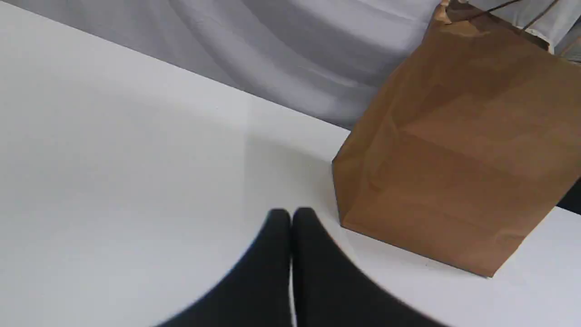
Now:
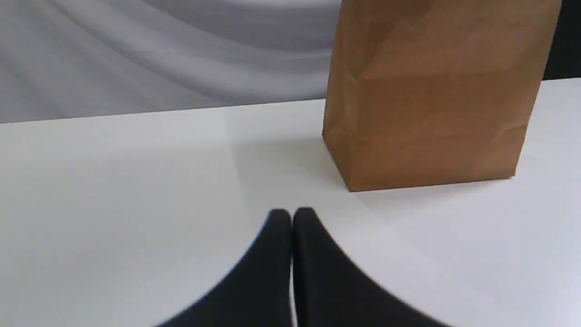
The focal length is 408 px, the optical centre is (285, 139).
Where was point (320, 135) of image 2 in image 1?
[330, 161]
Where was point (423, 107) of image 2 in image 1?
[444, 181]
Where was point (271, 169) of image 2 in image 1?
[277, 172]
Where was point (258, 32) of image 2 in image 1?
[304, 40]
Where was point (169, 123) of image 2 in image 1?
[197, 87]
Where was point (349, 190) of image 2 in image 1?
[341, 224]
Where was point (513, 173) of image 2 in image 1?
[491, 275]
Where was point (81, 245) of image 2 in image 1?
[79, 165]
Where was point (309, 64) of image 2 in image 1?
[336, 90]
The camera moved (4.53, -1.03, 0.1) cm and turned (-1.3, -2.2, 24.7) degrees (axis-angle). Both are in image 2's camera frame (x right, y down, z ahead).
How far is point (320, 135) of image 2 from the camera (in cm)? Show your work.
Same point in image 1: (330, 161)
Lens distortion: small
Without the rotation = (330, 161) rotated by (1.3, 2.2, -24.7) degrees = (349, 128)
Parallax in x = 349 - 320 = 29 px
Pixels from centre = 349 - 285 = 64 px
Depth = (focal length * move right - pixels from centre * move ahead) / parallax = (408 * 4.53 - 64 * 0.1) / 29 = (1848.24 - 6.4) / 29 = 1841.84 / 29 = 63.5 cm
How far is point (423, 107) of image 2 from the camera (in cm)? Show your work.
Same point in image 1: (444, 181)
Lens distortion: small
Without the rotation = (444, 181) rotated by (1.3, 2.2, -24.7) degrees = (463, 98)
Parallax in x = 463 - 423 = 40 px
Pixels from centre = 463 - 285 = 178 px
Depth = (focal length * move right - pixels from centre * move ahead) / parallax = (408 * 4.53 - 178 * 0.1) / 40 = (1848.24 - 17.8) / 40 = 1830.44 / 40 = 45.8 cm
